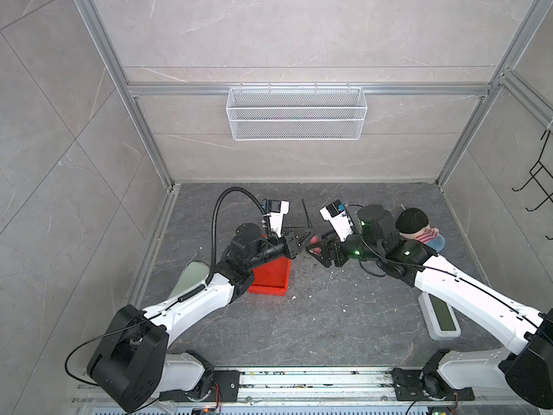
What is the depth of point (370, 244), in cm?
62.4
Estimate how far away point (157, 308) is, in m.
0.477
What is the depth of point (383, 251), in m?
0.581
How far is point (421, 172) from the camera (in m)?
1.253
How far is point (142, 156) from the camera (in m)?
1.080
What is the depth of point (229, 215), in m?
1.127
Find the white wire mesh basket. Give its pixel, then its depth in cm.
(337, 116), 90.8 cm
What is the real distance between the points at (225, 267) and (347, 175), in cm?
78.7
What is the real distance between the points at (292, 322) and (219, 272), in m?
0.359
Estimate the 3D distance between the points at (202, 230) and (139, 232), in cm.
22.6
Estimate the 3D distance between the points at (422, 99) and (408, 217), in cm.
41.3
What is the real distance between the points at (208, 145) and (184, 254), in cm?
42.8
